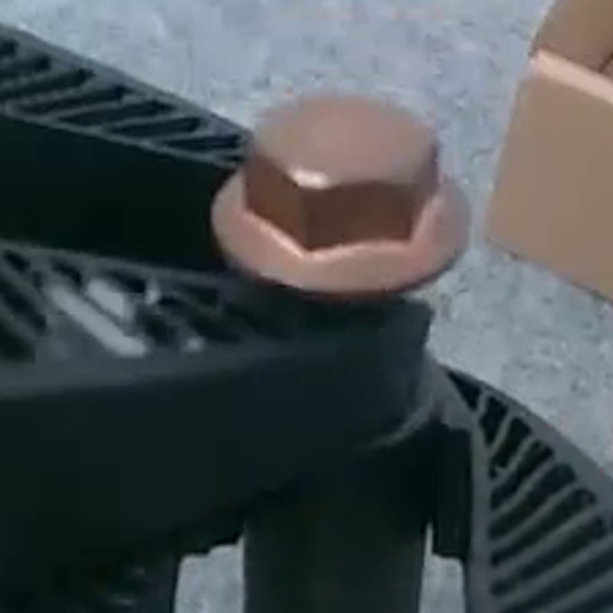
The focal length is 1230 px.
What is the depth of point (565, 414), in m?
0.321
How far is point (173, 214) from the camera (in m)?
0.116
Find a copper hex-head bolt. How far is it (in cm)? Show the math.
Location: (340, 203)
Endpoints: (217, 195), (461, 195)
Apparent size = 461 - 217 = 244 px
True size ≈ 2.2 cm
Distance = focal length · true size / apparent size = 1230 · 2.2 / 244 = 11.1 cm
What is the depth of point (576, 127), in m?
0.320
